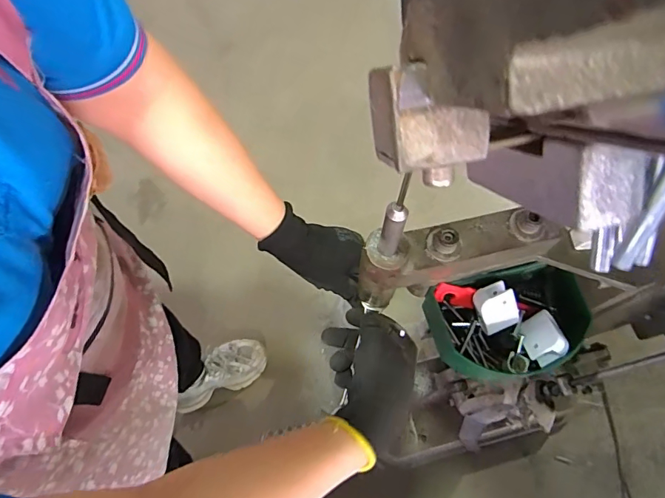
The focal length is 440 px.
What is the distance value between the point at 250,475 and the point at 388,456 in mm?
904

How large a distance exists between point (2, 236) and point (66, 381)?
12.2cm

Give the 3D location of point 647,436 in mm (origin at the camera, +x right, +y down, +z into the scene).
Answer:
(867, 516, 1181)

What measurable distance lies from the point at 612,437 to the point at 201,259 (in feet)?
4.267

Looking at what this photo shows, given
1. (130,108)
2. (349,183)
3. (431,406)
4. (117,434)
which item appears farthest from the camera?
(349,183)

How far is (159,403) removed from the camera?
0.714 metres

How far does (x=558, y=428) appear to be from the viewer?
1.183 m

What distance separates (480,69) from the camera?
2.44 inches

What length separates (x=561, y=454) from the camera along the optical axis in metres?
1.168

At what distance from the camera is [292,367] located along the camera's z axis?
1.261 m

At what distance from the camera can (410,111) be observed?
86 millimetres

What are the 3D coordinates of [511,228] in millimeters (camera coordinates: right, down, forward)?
(159, -18, 387)

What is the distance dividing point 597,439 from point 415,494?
516 mm

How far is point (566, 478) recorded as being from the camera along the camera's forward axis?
1.143 m

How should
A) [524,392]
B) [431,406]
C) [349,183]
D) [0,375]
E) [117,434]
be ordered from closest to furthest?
[0,375]
[117,434]
[524,392]
[431,406]
[349,183]

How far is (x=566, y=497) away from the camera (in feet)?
3.686

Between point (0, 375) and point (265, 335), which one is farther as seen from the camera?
point (265, 335)

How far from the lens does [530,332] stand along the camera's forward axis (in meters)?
0.416

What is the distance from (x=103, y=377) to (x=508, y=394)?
63.7cm

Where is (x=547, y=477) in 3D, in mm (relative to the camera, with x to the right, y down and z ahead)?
(572, 608, 1149)

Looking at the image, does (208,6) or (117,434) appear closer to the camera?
(117,434)

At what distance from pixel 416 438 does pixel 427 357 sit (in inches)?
7.91

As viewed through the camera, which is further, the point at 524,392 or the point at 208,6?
the point at 208,6
